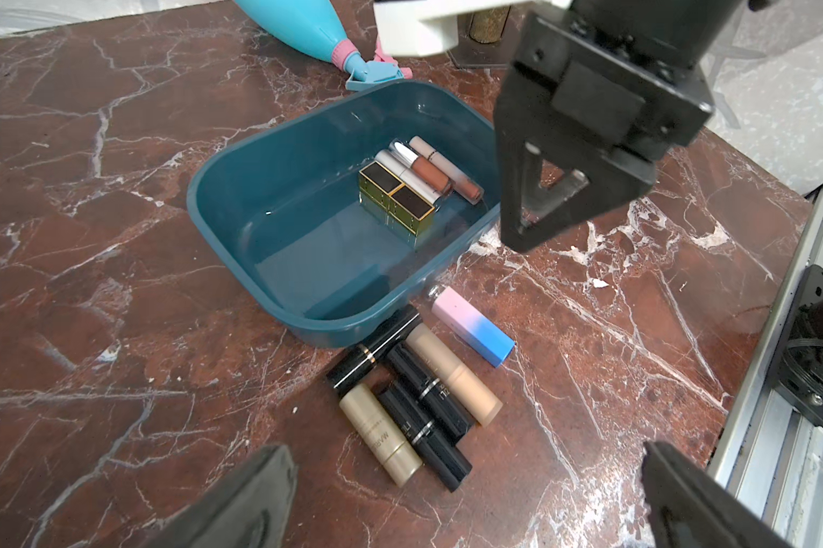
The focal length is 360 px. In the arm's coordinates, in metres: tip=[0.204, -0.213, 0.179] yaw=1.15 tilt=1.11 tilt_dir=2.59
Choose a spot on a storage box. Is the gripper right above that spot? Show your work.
Storage box: pixel (307, 256)
Spot straight below the gripper: (401, 504)
Error right in the picture ≈ -0.094 m
Error up in the picture ≈ 0.164 m
Picture right, in the arm's axes = (cos(yaw), sin(yaw)) = (cos(1.15), sin(1.15)) = (0.408, 0.913)
Picture up, in the arm's axes = (-sin(yaw), cos(yaw)) = (-0.913, 0.408)
Move = error right × picture right + error up × picture up = -0.094 × (0.408, 0.913) + 0.164 × (-0.913, 0.408) = (-0.188, -0.019) m
Target = tip + move = (0.204, -0.213) + (-0.188, -0.019) = (0.016, -0.232) m
Distance to move = √((-0.188)² + (-0.019)²) = 0.189 m
Lined up (within 0.02 m)? 0.189 ≥ 0.02, so no
